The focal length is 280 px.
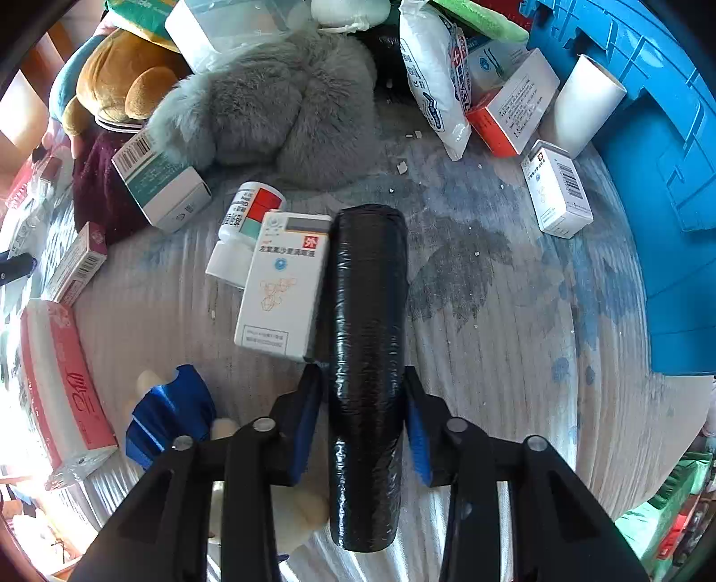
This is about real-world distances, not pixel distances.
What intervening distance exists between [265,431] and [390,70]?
230 millimetres

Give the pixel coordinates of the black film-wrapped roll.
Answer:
(365, 340)

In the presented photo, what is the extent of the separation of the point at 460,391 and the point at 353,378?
6.4 cm

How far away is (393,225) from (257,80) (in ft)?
0.344

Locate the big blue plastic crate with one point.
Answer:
(662, 148)

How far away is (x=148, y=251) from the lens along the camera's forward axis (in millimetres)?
135

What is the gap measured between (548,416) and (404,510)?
0.327 feet

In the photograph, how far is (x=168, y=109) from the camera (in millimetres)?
93

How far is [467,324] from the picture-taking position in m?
0.137

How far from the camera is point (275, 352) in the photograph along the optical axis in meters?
0.103

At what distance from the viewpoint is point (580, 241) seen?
0.153 meters

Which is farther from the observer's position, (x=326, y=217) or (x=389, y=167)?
(x=389, y=167)

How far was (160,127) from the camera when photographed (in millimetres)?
94

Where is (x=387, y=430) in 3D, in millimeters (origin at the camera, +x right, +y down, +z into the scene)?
(11, 49, 97)

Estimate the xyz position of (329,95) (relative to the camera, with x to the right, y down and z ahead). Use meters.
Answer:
(-0.015, -0.109, 0.117)

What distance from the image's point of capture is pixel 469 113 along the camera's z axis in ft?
0.460

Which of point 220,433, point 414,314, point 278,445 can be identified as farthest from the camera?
point 414,314

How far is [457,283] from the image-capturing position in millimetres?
142

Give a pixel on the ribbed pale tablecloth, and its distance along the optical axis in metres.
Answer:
(515,358), 0.133 metres

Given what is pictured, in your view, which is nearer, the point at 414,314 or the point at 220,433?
the point at 220,433
